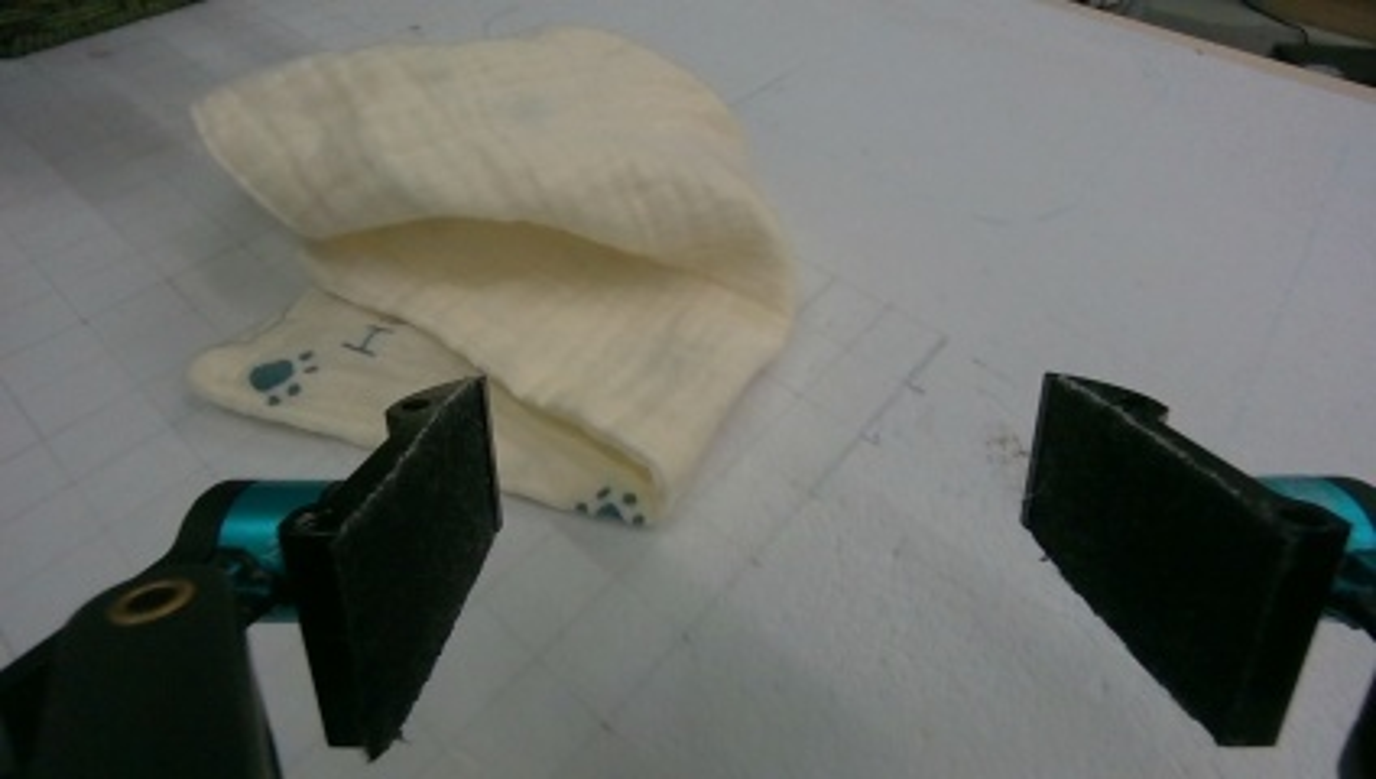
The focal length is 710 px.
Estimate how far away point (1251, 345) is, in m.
0.211
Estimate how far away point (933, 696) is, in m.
0.143
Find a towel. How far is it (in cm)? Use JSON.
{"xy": [504, 180], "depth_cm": 16.9}
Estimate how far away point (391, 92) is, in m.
0.176
